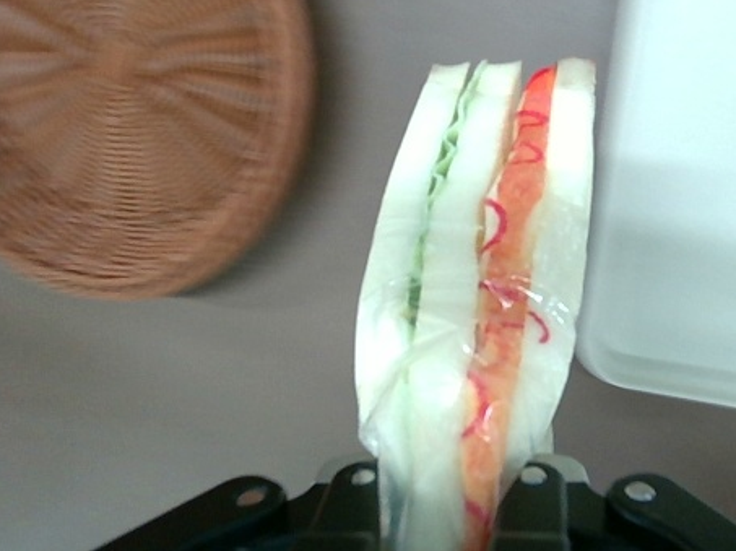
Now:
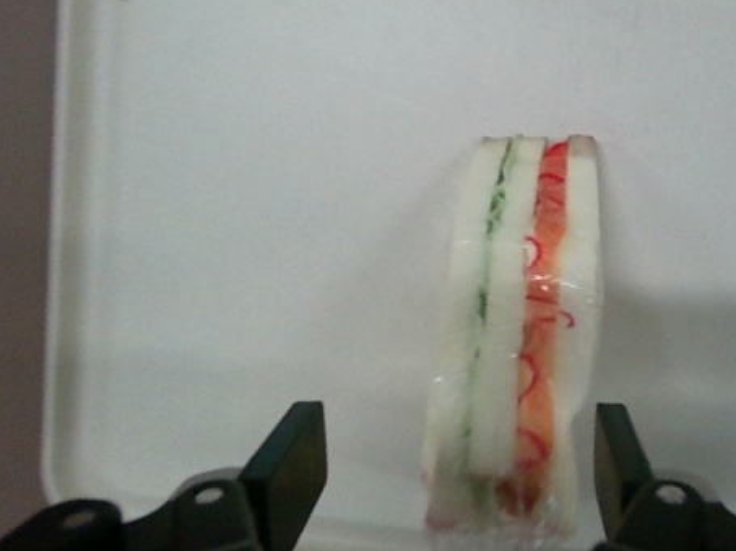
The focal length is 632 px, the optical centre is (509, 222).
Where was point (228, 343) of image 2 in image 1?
[711, 255]
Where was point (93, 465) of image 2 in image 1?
[599, 333]
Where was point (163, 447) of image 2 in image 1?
[652, 324]
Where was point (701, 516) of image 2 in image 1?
on the gripper
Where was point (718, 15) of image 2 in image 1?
out of view
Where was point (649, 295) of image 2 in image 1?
out of view
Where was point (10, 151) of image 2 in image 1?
hidden
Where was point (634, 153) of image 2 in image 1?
out of view
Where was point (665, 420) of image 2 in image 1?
out of view
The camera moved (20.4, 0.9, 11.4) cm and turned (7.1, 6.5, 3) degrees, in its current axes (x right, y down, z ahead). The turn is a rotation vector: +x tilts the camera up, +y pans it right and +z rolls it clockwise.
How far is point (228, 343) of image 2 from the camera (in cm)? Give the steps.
Same point in image 1: (711, 255)
Lens distortion: small
With the camera's turn undone = (711, 255) rotated by (-7.1, -6.5, -3) degrees = (640, 324)
Shift in x = 640 - 228 = 412 px
Pixels from centre = 640 - 509 = 131 px
Depth = (focal length · move right - pixels from centre · move ahead) / shift = (632 · 20.4 - 131 · 11.4) / 412 = (12892.8 - 1493.4) / 412 = 11399.4 / 412 = 27.7 cm
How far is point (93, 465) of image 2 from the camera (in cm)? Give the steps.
Same point in image 1: (599, 333)
Lens distortion: small
With the camera's turn undone = (599, 333) rotated by (-7.1, -6.5, -3) degrees = (536, 411)
Shift in x = 536 - 93 = 443 px
Pixels from centre = 536 - 509 = 27 px
Depth = (focal length · move right - pixels from centre · move ahead) / shift = (632 · 20.4 - 27 · 11.4) / 443 = (12892.8 - 307.8) / 443 = 12585 / 443 = 28.4 cm
